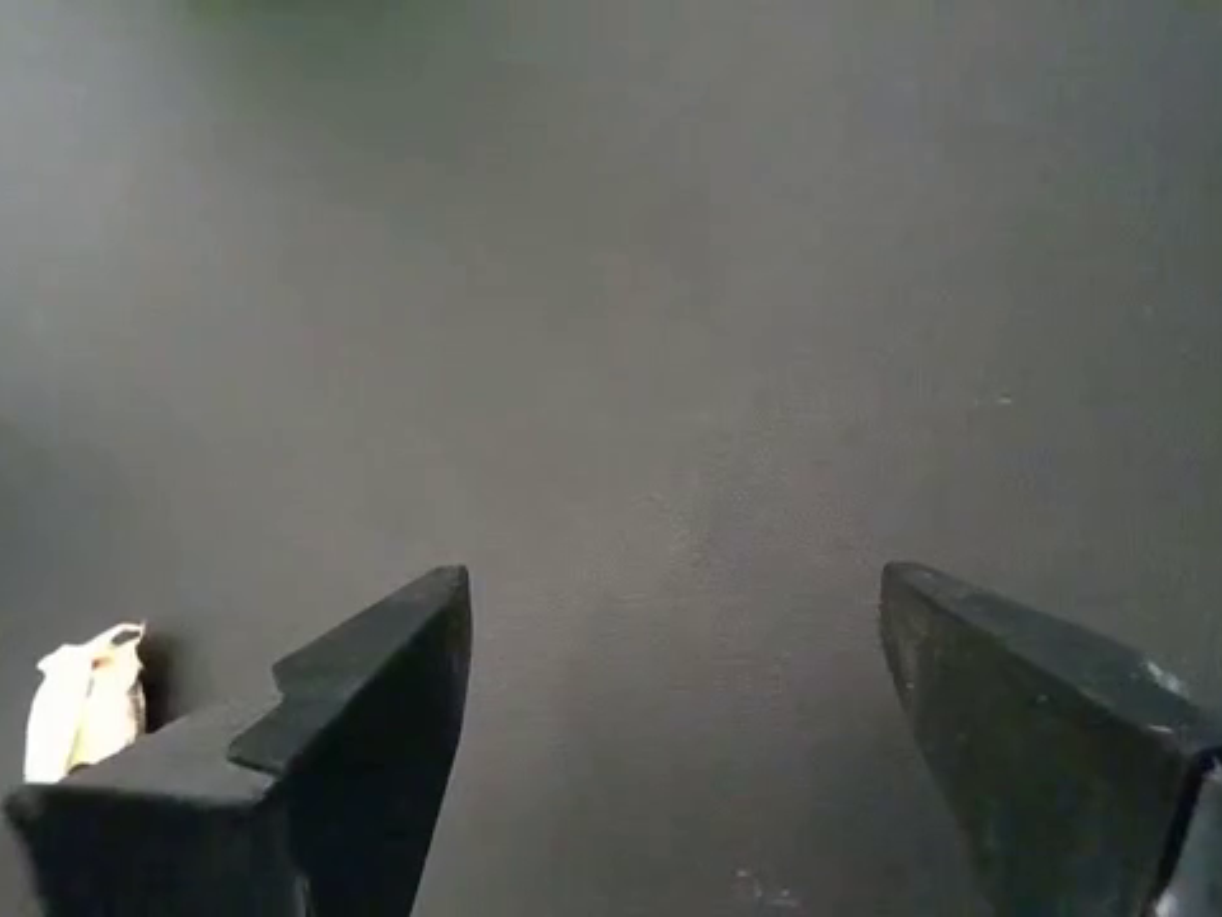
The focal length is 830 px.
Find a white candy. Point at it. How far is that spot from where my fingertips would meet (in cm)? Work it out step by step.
Where the fingertips would meet: pixel (671, 610), depth ≈ 11.0 cm
White candy: pixel (87, 717), depth ≈ 15.2 cm
Forward = object depth - fingertip depth = 15.2 - 11.0 = 4.2 cm
Right of the fingertips ≈ -10.5 cm
Down from the fingertips ≈ 2.8 cm
Distance = √(forward² + right² + down²) = √(4.2² + (-10.5)² + 2.8²) = 11.7 cm
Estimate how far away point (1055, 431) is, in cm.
15.3
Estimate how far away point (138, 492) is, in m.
0.18
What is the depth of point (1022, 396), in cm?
15.6
